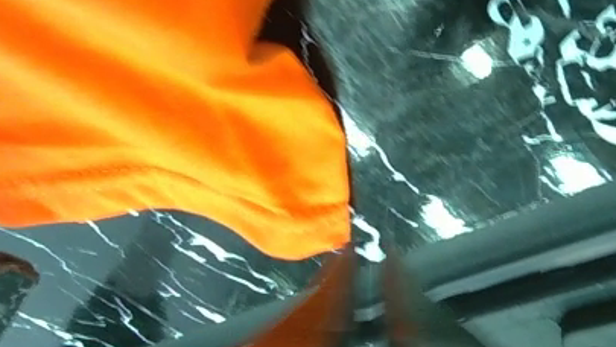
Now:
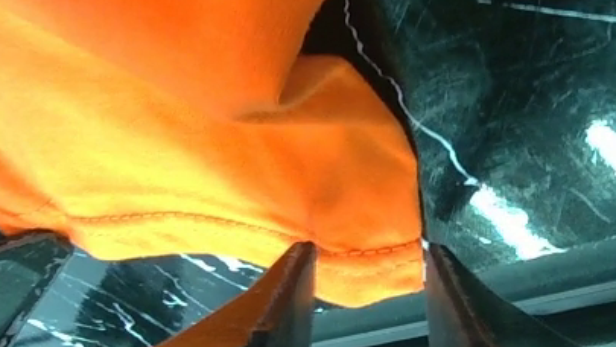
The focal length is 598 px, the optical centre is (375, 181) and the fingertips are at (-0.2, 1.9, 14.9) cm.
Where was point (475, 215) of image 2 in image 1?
[404, 203]
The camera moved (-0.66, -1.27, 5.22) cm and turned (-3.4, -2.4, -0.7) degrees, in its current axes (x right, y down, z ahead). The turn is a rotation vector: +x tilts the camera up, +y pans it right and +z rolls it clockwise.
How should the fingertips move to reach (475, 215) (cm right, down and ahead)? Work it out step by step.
In image 1: (404, 203)
Lens distortion: small
With the camera's turn undone = (404, 203) rotated by (3.4, 2.4, 0.7) degrees = (429, 168)
Shift in y = 168 - 215 = -47 px
Pixels from centre = 168 - 181 = -13 px
Depth = (focal length · move down - pixels from centre · move ahead) / shift = (598 · (-1.27) - (-13) · 5.22) / (-47) = (-759.46 - (-67.86)) / (-47) = -691.6 / (-47) = 14.7 cm
Right of the camera = (x - centre x) · depth / focal length = (475 - 375) · 14.7 / 598 = 2.5 cm
Down from the camera = (y - centre y) · depth / focal length = (215 - 181) · 14.7 / 598 = 0.8 cm
From the fingertips = (right, down, depth) - fingertips = (2.5, 0.8, 14.7) - (-0.2, 1.9, 14.9) = (2.7, -1.1, -0.2) cm
Is that point where the fingertips would close? maybe
